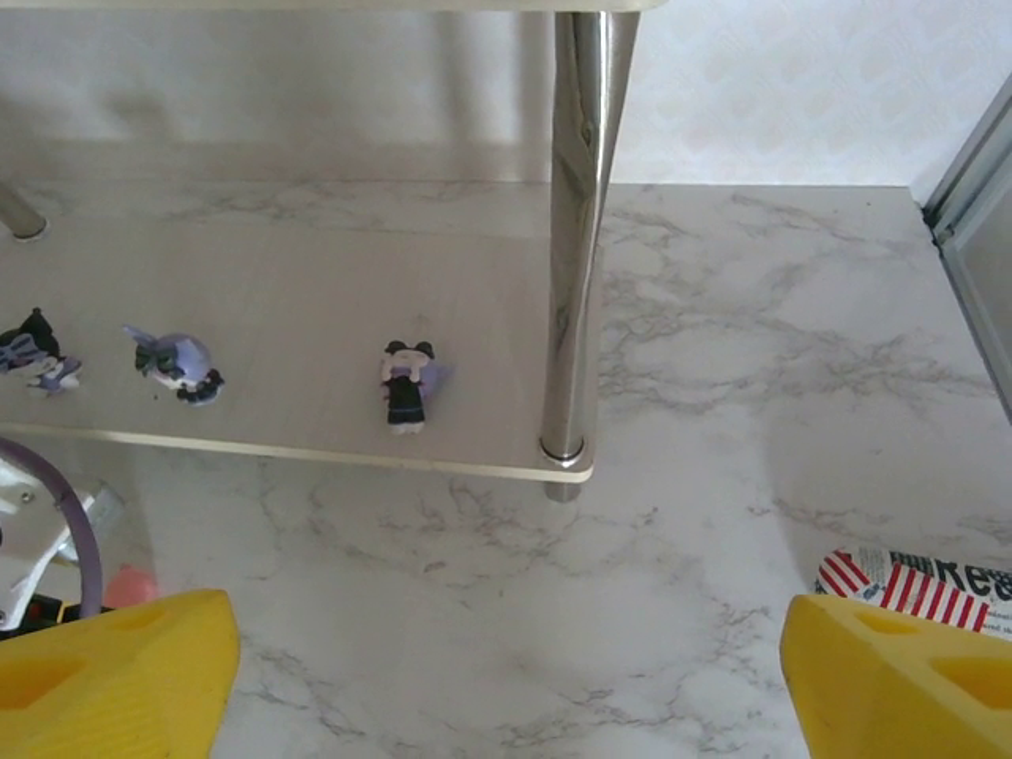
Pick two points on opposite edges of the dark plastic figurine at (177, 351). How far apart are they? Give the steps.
Real size ≈ 3.4 cm
Edges: (158, 380), (188, 335)
Size in pixels = √((188 − 158)² + (380 − 335)²) = 54 px
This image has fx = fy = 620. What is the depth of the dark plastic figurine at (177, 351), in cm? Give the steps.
Distance = focal length × real size ÷ size in pixels = 620 × 3.4 ÷ 54 = 39.0 cm
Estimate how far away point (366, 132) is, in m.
0.589
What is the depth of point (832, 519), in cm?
42.5
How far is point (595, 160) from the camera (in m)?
0.198
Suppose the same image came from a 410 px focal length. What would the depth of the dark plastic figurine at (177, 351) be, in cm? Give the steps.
Distance = focal length × real size ÷ size in pixels = 410 × 3.4 ÷ 54 = 25.8 cm
